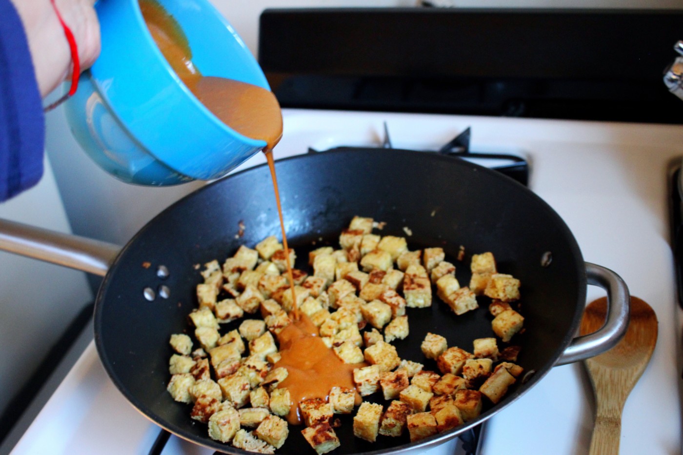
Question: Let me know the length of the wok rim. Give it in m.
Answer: 0.304

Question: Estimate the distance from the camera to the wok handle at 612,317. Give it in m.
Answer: 0.498

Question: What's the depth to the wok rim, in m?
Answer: 0.464

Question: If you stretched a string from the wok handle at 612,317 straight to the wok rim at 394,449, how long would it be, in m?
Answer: 0.158

